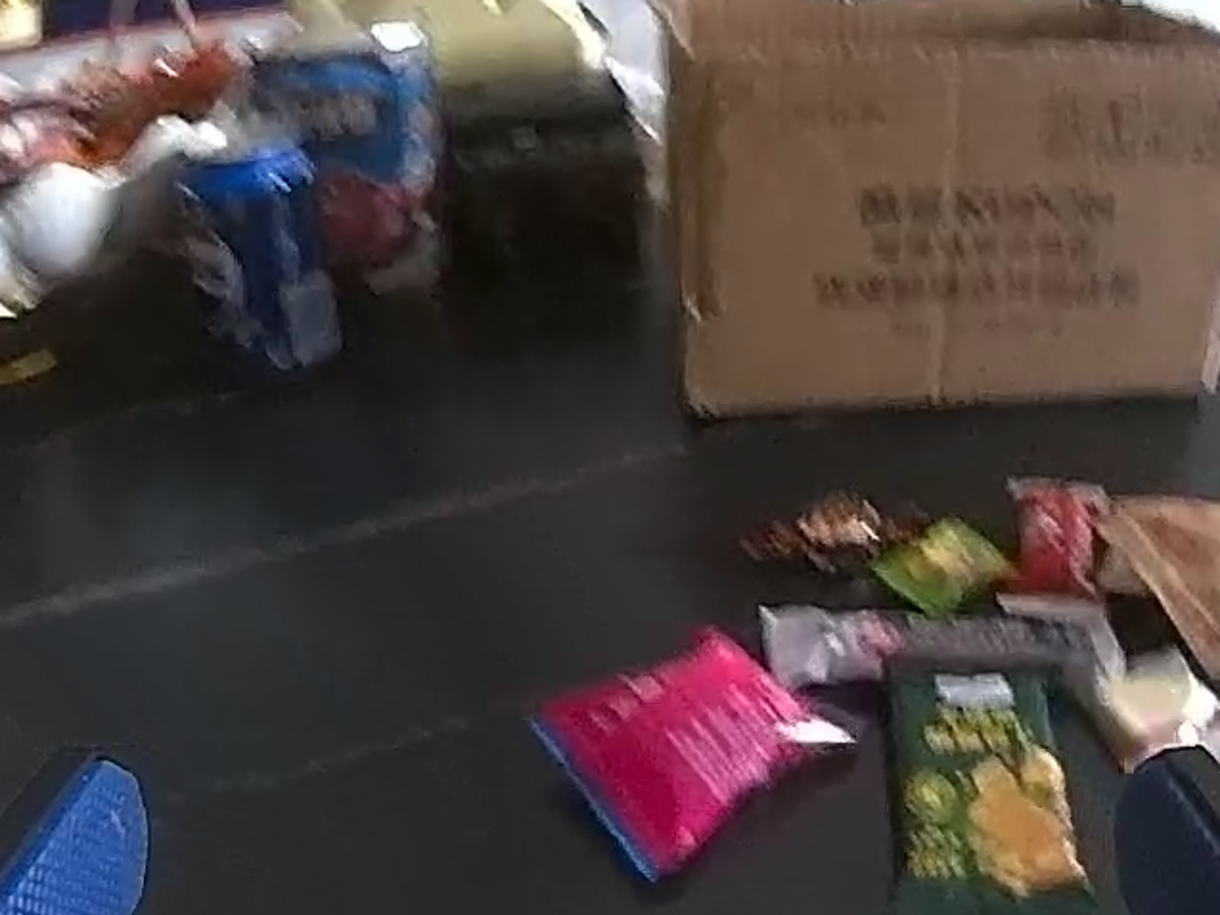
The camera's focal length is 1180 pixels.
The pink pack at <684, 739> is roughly 6 centimeters across.
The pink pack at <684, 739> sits 31 centimeters from the camera.
